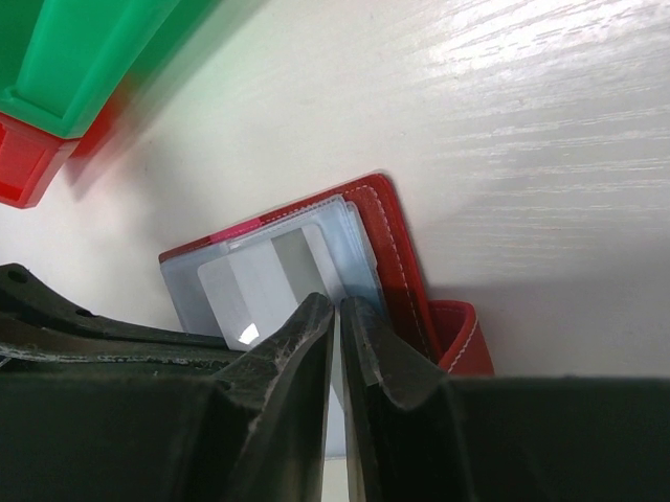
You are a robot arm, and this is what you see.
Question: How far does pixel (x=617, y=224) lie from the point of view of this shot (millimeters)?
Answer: 98 millimeters

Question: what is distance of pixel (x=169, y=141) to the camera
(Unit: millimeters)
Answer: 208 millimeters

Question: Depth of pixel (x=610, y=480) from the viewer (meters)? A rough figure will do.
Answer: 0.03 meters

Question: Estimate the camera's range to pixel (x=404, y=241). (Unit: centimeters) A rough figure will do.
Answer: 13 centimeters

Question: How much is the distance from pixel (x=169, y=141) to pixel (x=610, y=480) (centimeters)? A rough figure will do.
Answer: 21 centimeters

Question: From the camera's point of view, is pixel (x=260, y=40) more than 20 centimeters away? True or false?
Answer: false

